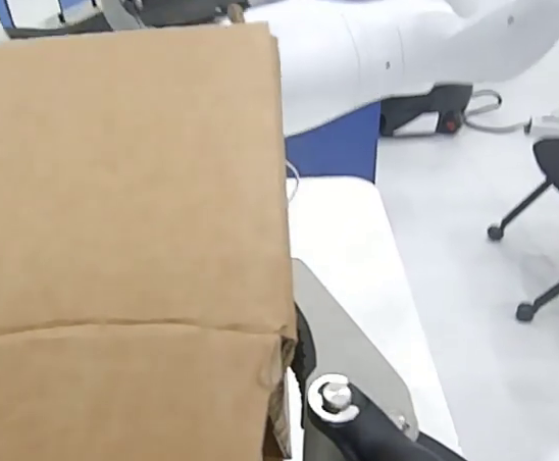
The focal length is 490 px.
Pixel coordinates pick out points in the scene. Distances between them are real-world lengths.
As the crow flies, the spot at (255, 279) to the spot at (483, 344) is 146 centimeters.
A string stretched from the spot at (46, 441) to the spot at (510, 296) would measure 167 centimeters.
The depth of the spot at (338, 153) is 164 centimeters.
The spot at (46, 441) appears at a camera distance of 6 centimeters.
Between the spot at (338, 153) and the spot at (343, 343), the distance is 158 centimeters.
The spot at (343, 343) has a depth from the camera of 10 centimeters.
